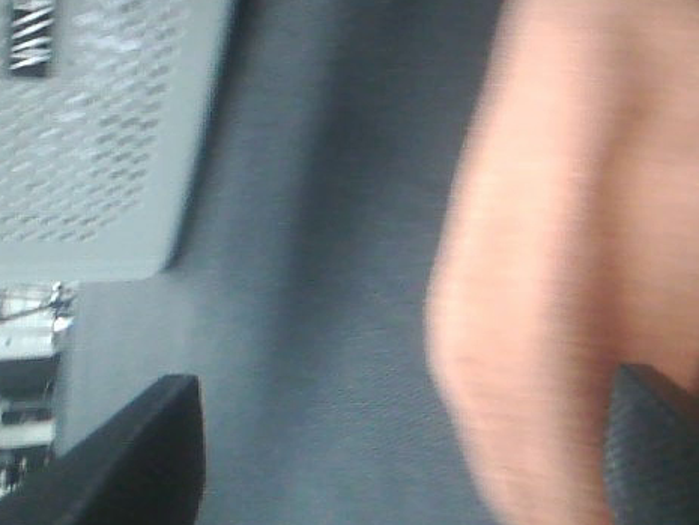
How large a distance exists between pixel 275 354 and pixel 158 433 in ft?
0.674

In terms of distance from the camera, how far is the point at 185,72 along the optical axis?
1.125ft

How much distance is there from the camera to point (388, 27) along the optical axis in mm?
238

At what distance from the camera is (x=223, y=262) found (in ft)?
1.137

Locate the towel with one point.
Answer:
(668, 224)

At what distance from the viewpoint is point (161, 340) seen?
1.354 ft

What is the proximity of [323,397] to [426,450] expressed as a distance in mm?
58

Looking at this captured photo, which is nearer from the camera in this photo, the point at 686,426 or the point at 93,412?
the point at 686,426

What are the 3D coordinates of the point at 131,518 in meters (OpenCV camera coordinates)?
(-0.026, 0.031, 0.095)

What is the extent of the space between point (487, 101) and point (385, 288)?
0.237 feet

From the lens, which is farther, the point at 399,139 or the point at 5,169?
the point at 5,169

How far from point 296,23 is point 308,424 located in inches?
5.97

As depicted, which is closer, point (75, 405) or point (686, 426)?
point (686, 426)

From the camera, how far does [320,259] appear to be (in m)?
0.276

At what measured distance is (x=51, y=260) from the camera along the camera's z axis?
0.370m

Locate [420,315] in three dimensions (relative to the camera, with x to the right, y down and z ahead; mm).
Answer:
(22, 16, 231)

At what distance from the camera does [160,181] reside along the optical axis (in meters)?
0.370

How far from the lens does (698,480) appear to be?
8.8cm
